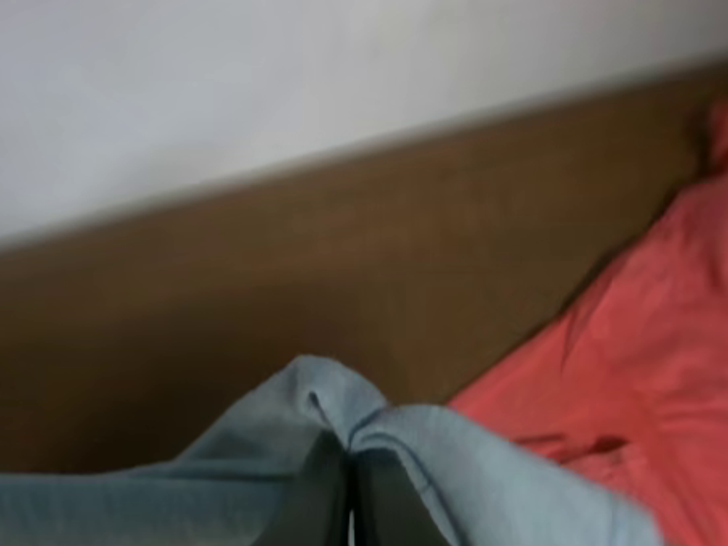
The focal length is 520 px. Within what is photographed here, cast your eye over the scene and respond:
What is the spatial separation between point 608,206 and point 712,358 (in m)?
0.167

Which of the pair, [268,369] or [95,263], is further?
[95,263]

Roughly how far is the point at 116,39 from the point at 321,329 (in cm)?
32.5

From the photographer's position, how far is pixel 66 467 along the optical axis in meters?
0.484

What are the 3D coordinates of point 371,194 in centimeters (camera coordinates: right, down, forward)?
(0.8, -8.7, 57.8)

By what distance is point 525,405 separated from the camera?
0.439m

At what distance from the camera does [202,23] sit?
45.9 cm

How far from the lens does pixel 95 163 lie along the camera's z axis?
1.877 feet

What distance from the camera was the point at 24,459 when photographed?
49.7cm

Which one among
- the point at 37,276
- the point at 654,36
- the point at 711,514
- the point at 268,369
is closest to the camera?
the point at 711,514

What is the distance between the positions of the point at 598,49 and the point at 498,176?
173 mm

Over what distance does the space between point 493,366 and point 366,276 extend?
0.499 feet

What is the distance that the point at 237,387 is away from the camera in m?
0.493

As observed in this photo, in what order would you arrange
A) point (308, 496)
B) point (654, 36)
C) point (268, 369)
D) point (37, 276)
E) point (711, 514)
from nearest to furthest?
point (308, 496) < point (711, 514) < point (268, 369) < point (654, 36) < point (37, 276)

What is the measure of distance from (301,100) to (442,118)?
0.542 feet

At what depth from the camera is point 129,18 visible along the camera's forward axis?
17.47 inches

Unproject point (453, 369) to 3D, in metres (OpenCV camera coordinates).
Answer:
(0.079, 0.085, 0.466)

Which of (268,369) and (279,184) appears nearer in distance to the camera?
(268,369)

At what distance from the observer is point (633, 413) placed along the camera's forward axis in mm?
420

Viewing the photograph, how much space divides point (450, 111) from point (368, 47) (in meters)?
0.133

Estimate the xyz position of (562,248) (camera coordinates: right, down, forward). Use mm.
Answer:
(189, -23, 503)

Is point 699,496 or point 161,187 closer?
point 699,496

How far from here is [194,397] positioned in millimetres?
497
